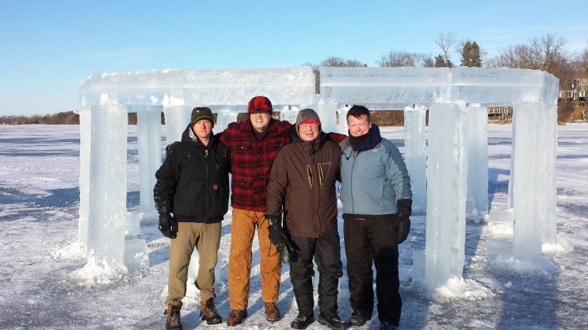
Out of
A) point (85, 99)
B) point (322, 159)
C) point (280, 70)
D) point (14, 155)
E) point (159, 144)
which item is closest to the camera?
point (322, 159)

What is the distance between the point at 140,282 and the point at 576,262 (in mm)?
5084

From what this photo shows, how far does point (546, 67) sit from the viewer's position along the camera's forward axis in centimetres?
5718

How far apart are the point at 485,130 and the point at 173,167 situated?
6421mm

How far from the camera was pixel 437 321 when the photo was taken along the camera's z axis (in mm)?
4399

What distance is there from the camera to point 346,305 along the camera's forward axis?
478 cm

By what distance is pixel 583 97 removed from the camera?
59.5m

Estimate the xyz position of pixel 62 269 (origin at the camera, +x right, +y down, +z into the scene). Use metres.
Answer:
(-2.76, 1.24, 6.10)

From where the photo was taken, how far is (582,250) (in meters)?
6.70

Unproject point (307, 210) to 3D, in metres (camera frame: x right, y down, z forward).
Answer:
(0.11, 0.36, 4.05)

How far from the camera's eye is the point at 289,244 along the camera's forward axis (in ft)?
13.3

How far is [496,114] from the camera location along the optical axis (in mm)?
57027

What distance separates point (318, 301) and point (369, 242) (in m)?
0.66

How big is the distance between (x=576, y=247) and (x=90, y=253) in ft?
20.3

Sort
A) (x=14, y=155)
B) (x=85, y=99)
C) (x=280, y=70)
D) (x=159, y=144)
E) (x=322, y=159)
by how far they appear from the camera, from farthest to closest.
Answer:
(x=14, y=155) > (x=159, y=144) > (x=85, y=99) > (x=280, y=70) > (x=322, y=159)

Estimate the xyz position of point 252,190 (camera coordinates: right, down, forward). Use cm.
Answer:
(-34, 21, 421)

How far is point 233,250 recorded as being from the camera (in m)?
4.33

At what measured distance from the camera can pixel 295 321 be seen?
423 cm

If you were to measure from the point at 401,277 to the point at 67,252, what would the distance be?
4.28 meters

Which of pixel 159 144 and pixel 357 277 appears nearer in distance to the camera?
pixel 357 277

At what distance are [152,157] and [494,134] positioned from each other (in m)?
29.2

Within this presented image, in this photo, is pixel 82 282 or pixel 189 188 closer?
pixel 189 188

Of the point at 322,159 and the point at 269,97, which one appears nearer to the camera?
the point at 322,159
